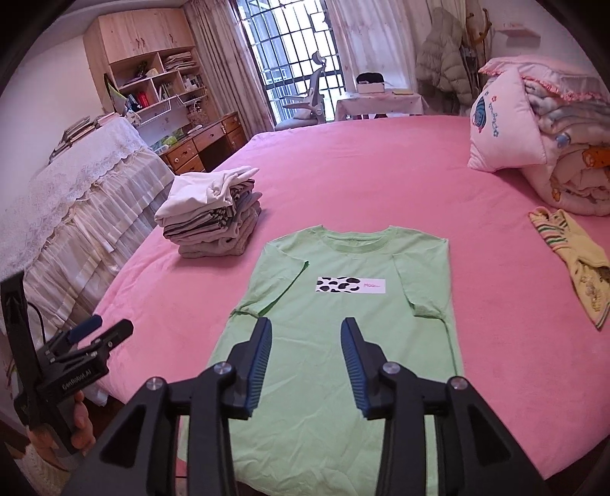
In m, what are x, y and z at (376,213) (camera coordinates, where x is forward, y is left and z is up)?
(0.594, -0.187, 0.132)

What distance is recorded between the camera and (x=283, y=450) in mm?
257

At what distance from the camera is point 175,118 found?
6.250ft

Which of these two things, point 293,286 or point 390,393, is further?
point 293,286

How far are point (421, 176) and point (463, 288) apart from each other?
0.46 metres

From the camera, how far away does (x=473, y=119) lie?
609 millimetres

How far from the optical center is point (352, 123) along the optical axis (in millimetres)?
1264

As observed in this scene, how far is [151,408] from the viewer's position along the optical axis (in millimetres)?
52

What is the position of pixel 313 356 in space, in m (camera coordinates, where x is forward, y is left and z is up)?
(0.364, -0.013, -0.153)

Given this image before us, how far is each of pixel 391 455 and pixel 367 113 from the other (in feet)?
6.27

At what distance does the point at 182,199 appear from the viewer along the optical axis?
50.6cm

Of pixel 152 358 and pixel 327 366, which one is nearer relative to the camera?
pixel 327 366

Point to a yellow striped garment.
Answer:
[572,263]

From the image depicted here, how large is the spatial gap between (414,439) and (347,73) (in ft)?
8.41

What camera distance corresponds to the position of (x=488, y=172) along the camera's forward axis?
62.5 cm

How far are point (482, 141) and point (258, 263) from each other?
869mm

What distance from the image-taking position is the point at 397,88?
152.6cm

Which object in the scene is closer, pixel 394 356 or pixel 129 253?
pixel 394 356
